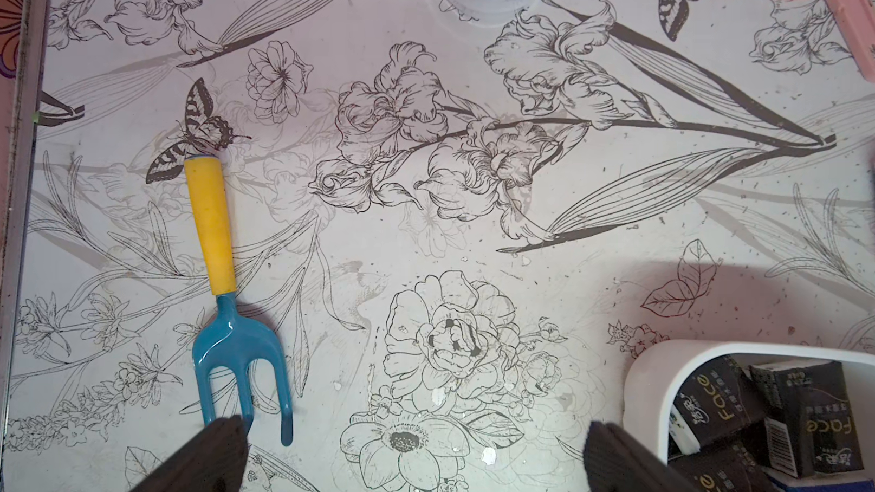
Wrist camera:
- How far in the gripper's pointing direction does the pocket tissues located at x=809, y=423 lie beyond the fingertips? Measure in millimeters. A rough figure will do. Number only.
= 93
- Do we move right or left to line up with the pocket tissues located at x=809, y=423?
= right
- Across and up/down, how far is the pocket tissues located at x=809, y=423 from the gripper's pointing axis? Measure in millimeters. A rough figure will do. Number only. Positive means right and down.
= (247, 116)
